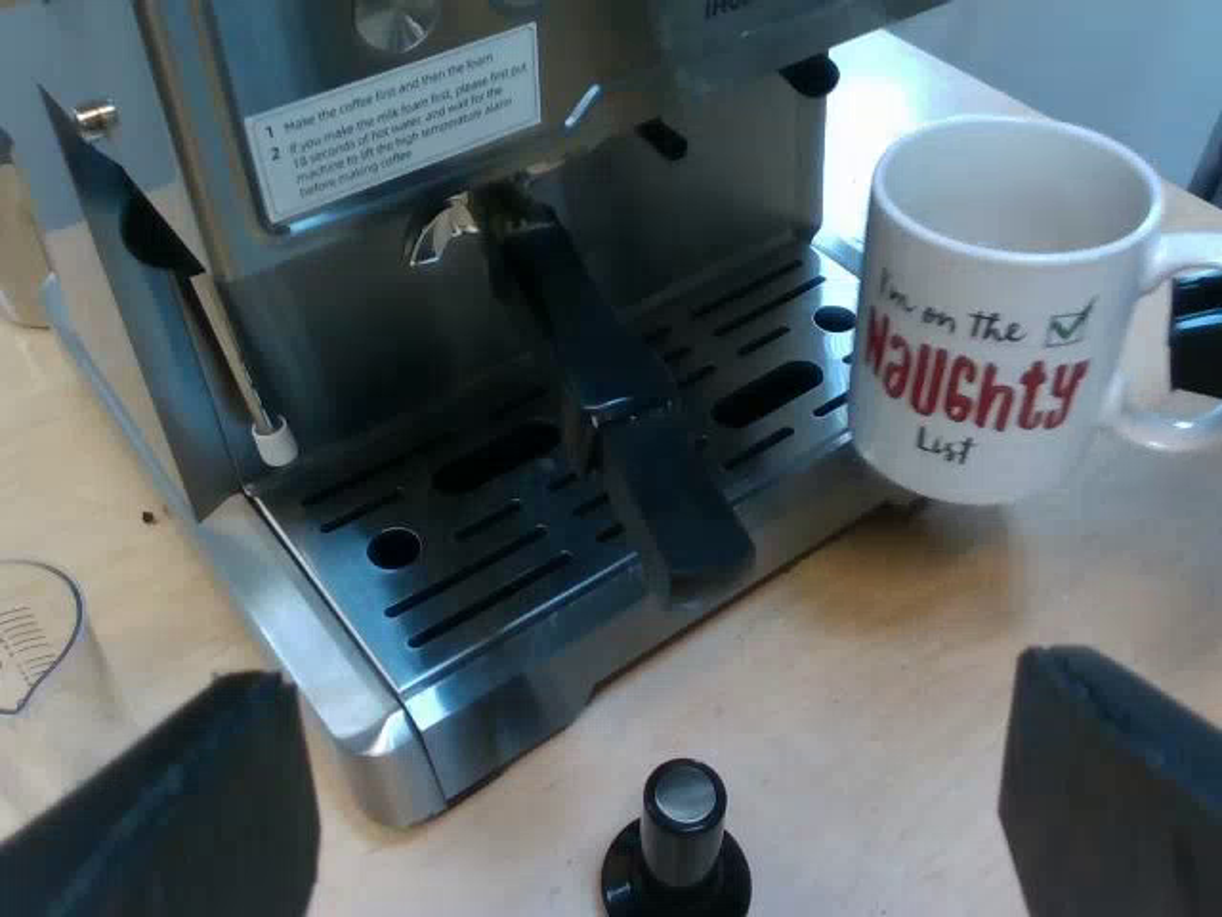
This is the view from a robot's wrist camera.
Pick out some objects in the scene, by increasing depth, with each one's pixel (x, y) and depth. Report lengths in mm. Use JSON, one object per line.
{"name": "clear measuring cup", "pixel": [62, 713], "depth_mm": 322}
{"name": "black coffee tamper", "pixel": [676, 858], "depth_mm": 351}
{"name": "silver espresso machine", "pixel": [484, 354], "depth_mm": 464}

